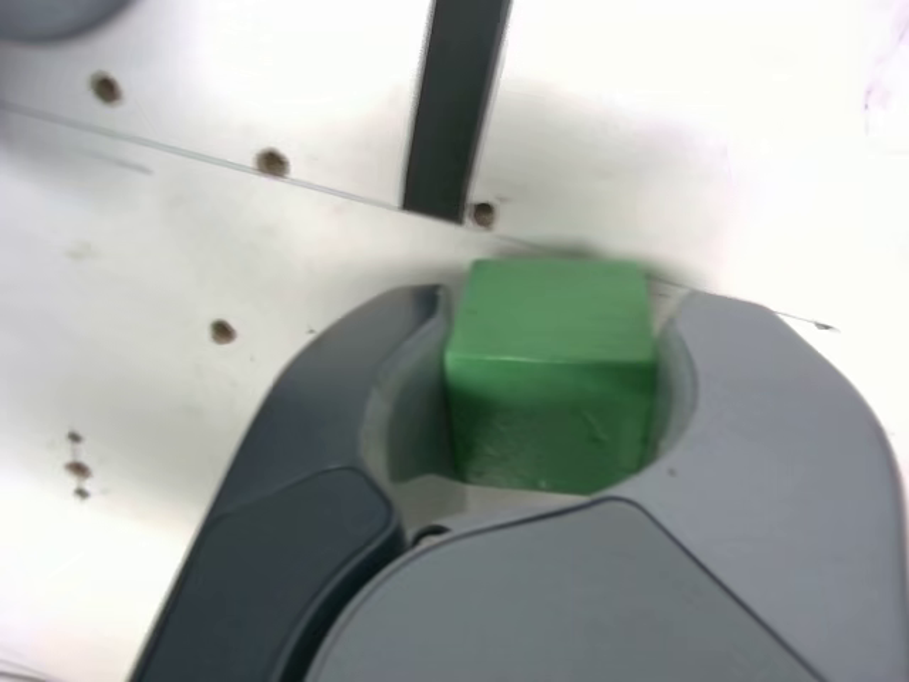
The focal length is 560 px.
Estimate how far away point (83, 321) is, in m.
0.204
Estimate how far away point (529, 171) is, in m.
0.157
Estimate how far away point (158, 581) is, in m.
0.290
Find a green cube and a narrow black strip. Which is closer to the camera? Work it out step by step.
Green cube: pixel (531, 418), depth ≈ 11.2 cm
Narrow black strip: pixel (469, 27), depth ≈ 14.0 cm
Compare the depths: 11.2 < 14.0
Closer to the camera: green cube
